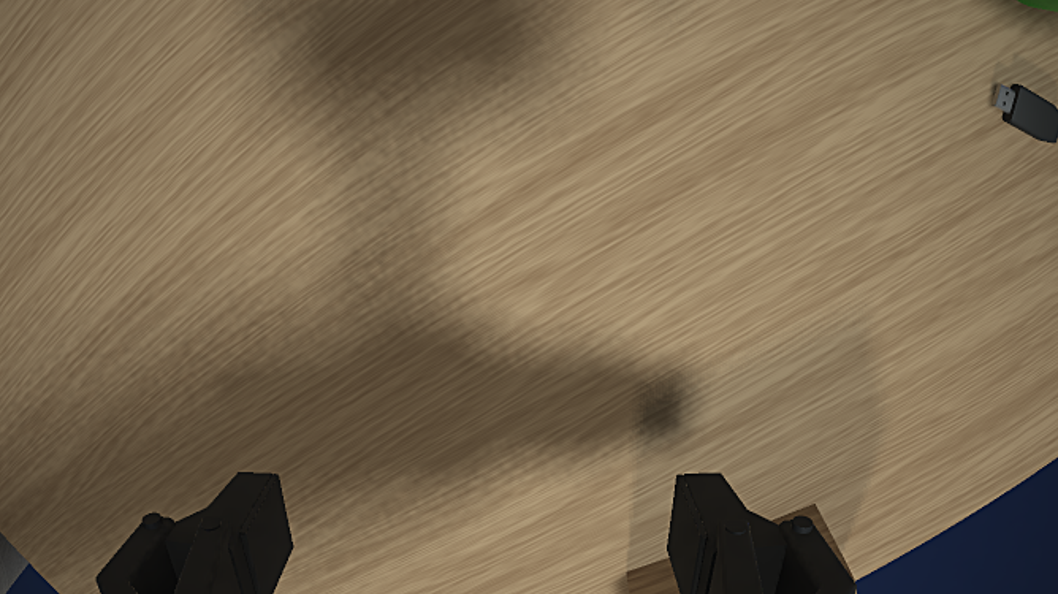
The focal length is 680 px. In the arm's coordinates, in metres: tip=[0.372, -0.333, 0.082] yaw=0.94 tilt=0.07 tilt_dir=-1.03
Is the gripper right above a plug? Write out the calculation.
Plug: at (1028, 111)
Where the gripper would land: (491, 386)
Offset right in the picture ≈ 0.176 m
Offset up in the picture ≈ 0.103 m
Picture right, in the arm's axes = (cos(yaw), sin(yaw)) = (cos(0.94), sin(0.94)) = (0.590, 0.808)
Picture up, in the arm's axes = (-sin(yaw), cos(yaw)) = (-0.808, 0.590)
Move = offset right · picture right + offset up · picture up = 0.176 · (0.590, 0.808) + 0.103 · (-0.808, 0.590) = (0.021, 0.203) m
Goal = tip + move = (0.372, -0.333) + (0.021, 0.203) = (0.393, -0.130) m
Length of the move = √(0.021² + 0.203²) = 0.204 m
Lined up (within 0.02 m)? 0.204 ≥ 0.02, so no
